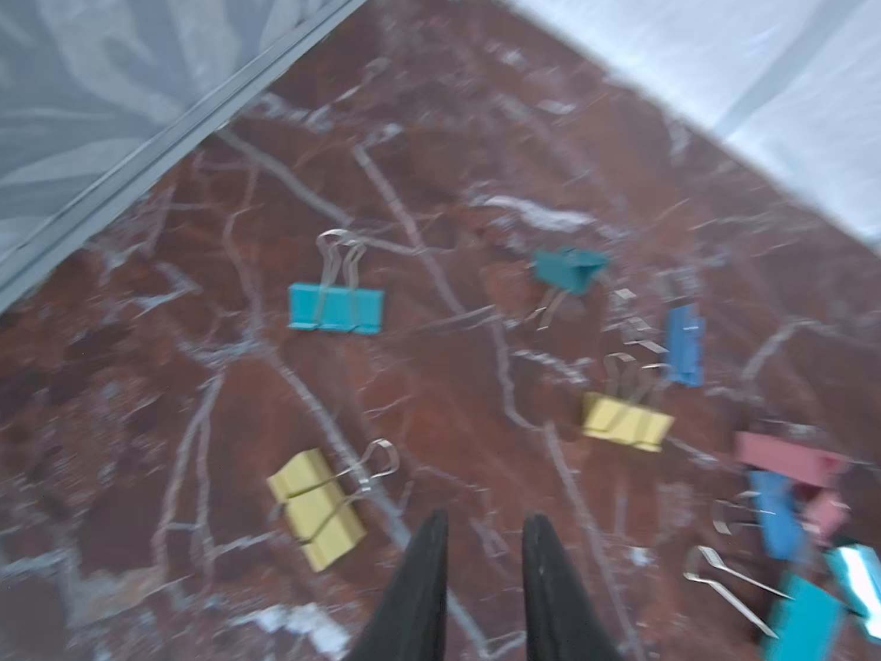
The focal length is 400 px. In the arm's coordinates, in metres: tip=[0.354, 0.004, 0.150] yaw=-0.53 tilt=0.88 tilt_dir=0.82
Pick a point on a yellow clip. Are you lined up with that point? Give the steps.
Yellow clip: pixel (323, 521)
Where the gripper would land if lowered straight down: (420, 506)
Error right in the image ≈ -0.049 m
Error up in the image ≈ -0.004 m
Image right, in the arm's axes = (cos(yaw), sin(yaw)) = (cos(-0.53), sin(-0.53)) = (0.863, -0.506)
Image up, in the arm's axes = (-sin(yaw), cos(yaw)) = (0.506, 0.863)
Move = error right × image right + error up × image up = -0.049 × (0.863, -0.506) + (-0.004) × (0.506, 0.863) = (-0.044, 0.021) m
Goal = tip + move = (0.354, 0.004) + (-0.044, 0.021) = (0.310, 0.025) m
Distance to move = √((-0.044)² + 0.021²) = 0.049 m
Lined up (within 0.02 m)? 0.049 ≥ 0.02, so no
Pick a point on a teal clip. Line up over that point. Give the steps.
Teal clip: pixel (331, 308)
Where the gripper would land if lowered straight down: (420, 506)
Error right in the image ≈ -0.059 m
Error up in the image ≈ 0.102 m
Image right, in the arm's axes = (cos(yaw), sin(yaw)) = (cos(-0.53), sin(-0.53)) = (0.863, -0.506)
Image up, in the arm's axes = (-sin(yaw), cos(yaw)) = (0.506, 0.863)
Move = error right × image right + error up × image up = -0.059 × (0.863, -0.506) + 0.102 × (0.506, 0.863) = (0.001, 0.118) m
Goal = tip + move = (0.354, 0.004) + (0.001, 0.118) = (0.355, 0.122) m
Distance to move = √(0.001² + 0.118²) = 0.118 m
Already lined up (within 0.02 m)? 0.118 ≥ 0.02, so no
